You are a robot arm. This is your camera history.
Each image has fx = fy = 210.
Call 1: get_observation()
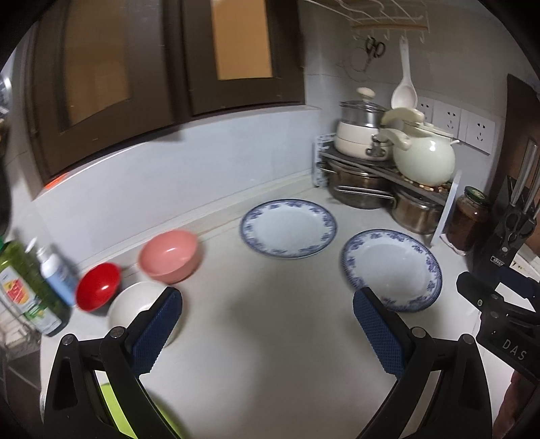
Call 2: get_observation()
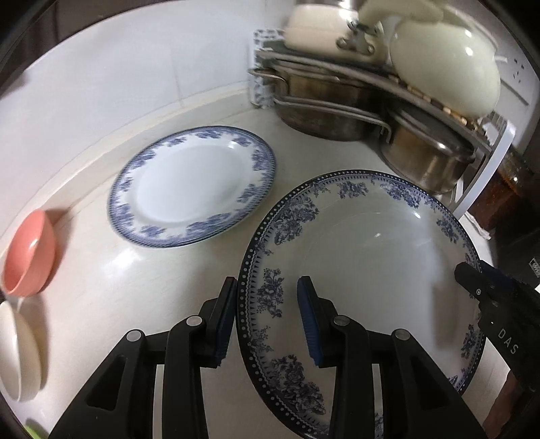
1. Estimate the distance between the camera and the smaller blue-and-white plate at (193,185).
23.2 centimeters
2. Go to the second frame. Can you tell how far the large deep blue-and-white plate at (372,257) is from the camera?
15.4 centimeters
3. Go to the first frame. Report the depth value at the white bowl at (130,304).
28.0 centimeters
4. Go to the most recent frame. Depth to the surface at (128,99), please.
20.6 centimeters
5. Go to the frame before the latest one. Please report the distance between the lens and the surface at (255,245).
42.2 centimeters
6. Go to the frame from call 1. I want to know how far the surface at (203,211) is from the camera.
46.6 centimeters
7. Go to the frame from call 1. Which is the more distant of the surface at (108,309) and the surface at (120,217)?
the surface at (120,217)
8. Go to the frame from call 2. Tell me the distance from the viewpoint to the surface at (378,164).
26.6 centimeters
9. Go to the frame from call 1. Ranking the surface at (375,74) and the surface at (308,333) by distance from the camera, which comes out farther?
the surface at (375,74)
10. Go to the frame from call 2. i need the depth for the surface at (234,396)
11.2 centimeters
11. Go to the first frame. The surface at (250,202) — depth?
52.2 centimeters
